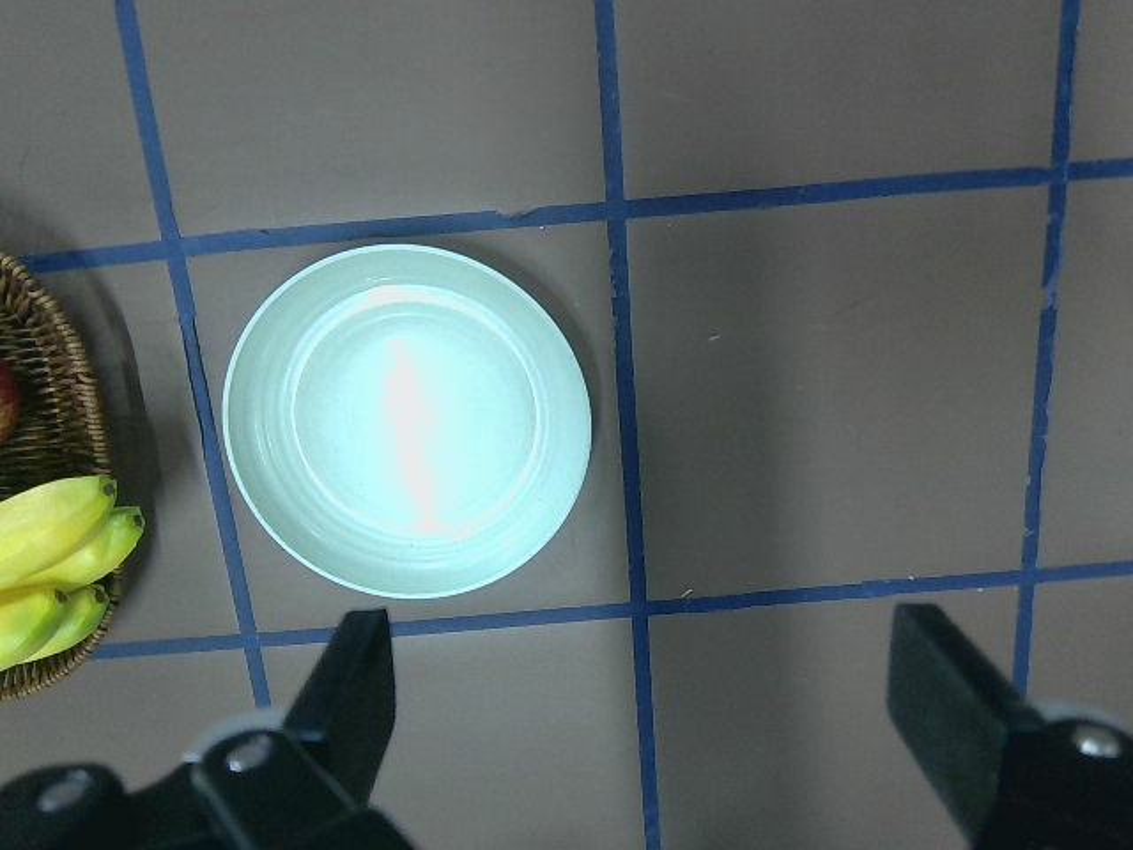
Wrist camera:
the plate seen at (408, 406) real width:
19.7 cm
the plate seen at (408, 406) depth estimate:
46.2 cm
